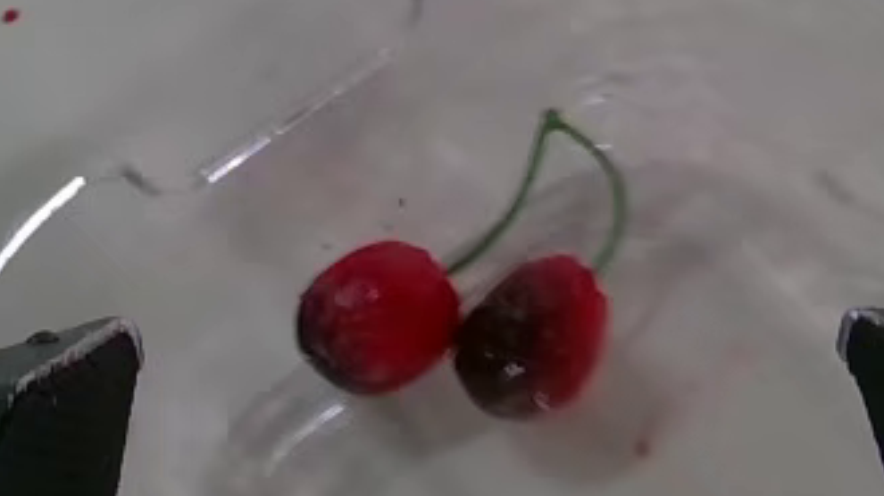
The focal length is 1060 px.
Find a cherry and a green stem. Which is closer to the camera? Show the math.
Cherry: at (379, 317), depth ~ 18.9 cm
Green stem: at (550, 121), depth ~ 22.3 cm
Comparison: 18.9 < 22.3
Answer: cherry
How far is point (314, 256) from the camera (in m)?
0.224
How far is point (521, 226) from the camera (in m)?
0.214
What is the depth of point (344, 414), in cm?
20.8
